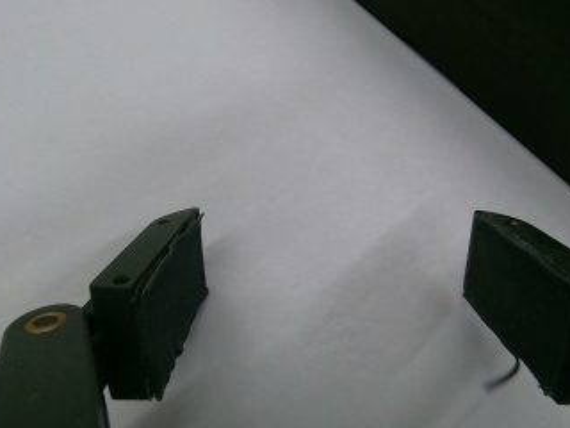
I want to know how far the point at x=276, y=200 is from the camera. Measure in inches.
4.7
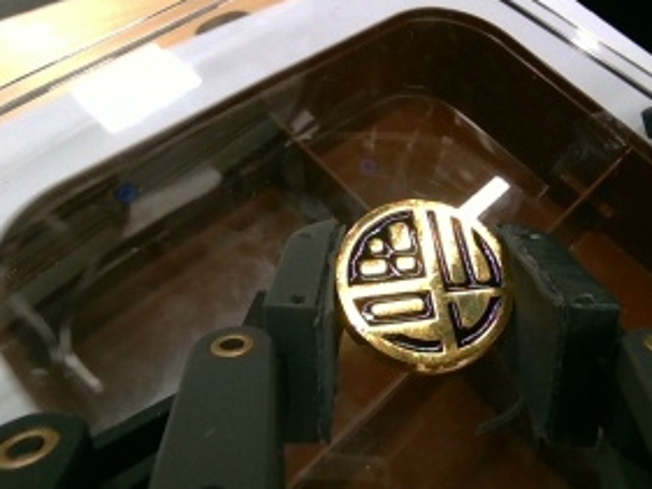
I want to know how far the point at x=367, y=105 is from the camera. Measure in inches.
11.4
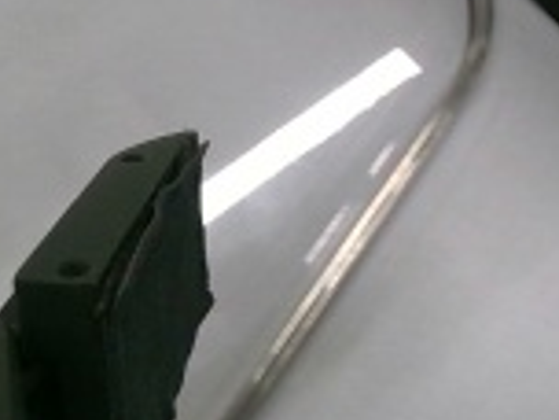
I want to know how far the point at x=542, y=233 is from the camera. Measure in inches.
6.2
